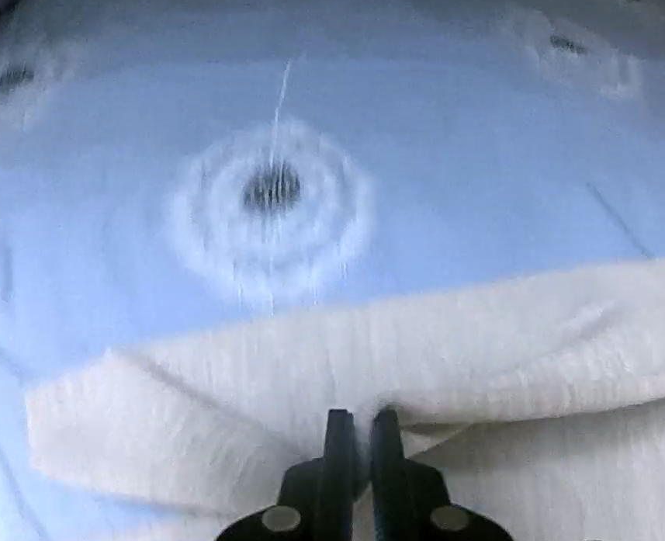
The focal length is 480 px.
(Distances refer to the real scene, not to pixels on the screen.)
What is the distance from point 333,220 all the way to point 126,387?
150mm

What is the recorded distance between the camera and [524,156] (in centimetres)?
32.0

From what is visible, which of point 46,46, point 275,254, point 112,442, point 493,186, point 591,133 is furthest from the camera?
point 46,46

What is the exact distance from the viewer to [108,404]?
0.189 m

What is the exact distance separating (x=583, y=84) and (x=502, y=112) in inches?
4.82

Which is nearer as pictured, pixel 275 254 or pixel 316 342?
pixel 316 342

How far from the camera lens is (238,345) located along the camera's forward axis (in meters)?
0.211

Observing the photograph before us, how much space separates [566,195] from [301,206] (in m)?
0.182

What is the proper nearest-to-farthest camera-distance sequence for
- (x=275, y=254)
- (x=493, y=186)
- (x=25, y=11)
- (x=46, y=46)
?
(x=275, y=254) → (x=493, y=186) → (x=46, y=46) → (x=25, y=11)

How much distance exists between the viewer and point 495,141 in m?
0.327

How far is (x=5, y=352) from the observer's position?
8.64 inches

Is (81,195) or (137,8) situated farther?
(137,8)

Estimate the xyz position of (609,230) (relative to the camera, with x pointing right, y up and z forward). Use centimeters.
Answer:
(18.9, 3.0, 28.5)

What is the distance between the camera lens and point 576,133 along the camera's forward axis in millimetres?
341

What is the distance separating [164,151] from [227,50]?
5.35 inches

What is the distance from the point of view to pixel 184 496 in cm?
16.7

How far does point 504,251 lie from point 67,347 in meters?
0.255

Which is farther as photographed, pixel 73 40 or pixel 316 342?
pixel 73 40

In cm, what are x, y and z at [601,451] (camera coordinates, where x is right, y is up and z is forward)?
(13.0, -8.6, 19.2)

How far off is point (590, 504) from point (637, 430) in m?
0.047

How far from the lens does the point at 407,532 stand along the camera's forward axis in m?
0.078

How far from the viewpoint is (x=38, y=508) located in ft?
0.569

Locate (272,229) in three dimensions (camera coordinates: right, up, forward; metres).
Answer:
(-0.035, 0.024, 0.274)
